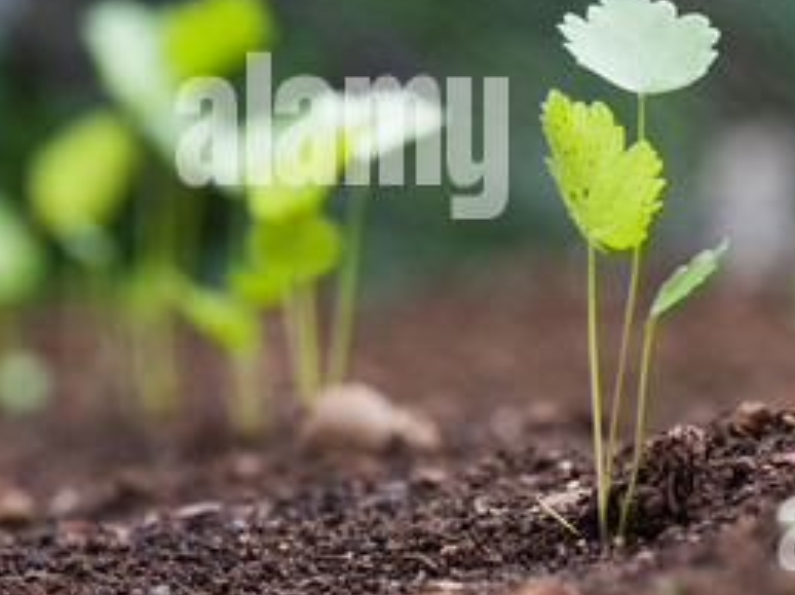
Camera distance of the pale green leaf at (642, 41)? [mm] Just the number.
290
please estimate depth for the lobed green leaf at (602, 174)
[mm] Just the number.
295
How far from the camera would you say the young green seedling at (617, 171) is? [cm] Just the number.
29.4
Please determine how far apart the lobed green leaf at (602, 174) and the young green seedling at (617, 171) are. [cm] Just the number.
0.2
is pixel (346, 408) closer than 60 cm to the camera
yes
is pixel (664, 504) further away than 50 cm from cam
no
